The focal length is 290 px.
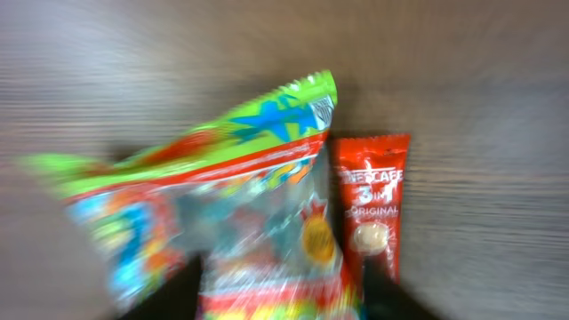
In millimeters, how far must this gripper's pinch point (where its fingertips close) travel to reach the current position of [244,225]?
48

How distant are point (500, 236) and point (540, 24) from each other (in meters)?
0.113

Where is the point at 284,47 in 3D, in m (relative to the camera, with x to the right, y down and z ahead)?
(0.002, -0.059, 0.152)

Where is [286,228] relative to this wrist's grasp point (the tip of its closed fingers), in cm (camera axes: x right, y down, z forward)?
(0.3, -0.1, 4.4)

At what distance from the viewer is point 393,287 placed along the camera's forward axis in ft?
0.228

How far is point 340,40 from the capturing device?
0.150 m

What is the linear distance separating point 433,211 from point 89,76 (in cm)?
20.9

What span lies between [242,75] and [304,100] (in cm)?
4.4

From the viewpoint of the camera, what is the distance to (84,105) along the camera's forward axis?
0.538 feet

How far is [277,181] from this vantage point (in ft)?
0.446

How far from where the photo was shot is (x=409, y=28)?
0.146m

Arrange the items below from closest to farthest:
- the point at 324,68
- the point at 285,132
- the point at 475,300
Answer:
the point at 285,132 < the point at 324,68 < the point at 475,300

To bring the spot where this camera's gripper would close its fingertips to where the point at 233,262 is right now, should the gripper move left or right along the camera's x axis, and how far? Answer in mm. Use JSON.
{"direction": "left", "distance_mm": 23}

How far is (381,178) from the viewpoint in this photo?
0.497 feet

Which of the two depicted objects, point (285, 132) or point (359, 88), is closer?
point (285, 132)

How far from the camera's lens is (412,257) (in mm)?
170

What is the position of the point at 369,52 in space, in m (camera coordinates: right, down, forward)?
(0.046, -0.056, 0.150)

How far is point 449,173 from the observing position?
0.159m

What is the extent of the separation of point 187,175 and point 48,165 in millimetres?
103

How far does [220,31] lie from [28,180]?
149 mm

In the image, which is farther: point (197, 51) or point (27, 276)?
point (27, 276)

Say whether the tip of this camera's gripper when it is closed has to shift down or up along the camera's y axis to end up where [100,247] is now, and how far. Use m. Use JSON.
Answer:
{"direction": "down", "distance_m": 0.021}

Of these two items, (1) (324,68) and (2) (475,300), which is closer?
(1) (324,68)

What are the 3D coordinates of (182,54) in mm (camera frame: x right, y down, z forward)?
(-54, -56, 155)

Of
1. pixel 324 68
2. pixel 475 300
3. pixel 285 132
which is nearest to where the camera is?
pixel 285 132

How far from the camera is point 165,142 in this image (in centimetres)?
16.3

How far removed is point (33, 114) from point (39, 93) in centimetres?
1.3
